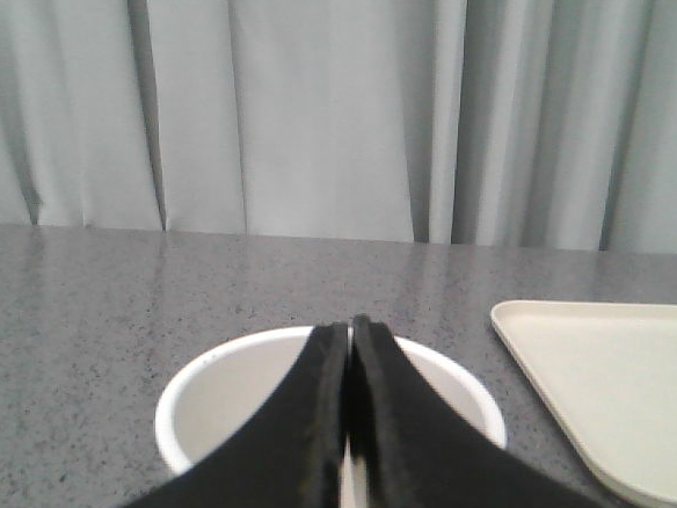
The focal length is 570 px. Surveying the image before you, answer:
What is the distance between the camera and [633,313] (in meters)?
0.448

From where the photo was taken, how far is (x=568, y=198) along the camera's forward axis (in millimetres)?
647

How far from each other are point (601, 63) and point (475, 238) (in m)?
0.230

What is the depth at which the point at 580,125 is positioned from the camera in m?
0.623

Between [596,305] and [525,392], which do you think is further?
[596,305]

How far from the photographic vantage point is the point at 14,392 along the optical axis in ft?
1.055

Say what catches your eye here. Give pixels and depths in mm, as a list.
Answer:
- white mug (226, 400): 187 mm
- plate (626, 394): 343 mm

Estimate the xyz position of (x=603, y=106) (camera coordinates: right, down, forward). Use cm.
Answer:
(28.5, -15.9, 60.5)

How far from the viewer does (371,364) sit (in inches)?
3.94

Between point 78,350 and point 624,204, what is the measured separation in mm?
605

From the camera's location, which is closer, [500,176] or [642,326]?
[642,326]

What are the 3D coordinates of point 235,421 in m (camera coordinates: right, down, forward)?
(-0.034, 0.055, 0.190)

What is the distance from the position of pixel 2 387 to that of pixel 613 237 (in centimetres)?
64.5

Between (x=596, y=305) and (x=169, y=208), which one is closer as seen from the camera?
(x=596, y=305)

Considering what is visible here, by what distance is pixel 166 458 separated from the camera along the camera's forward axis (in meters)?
0.140

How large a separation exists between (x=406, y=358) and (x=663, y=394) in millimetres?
310

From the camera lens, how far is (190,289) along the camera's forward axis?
18.84 inches

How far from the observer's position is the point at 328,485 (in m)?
0.070
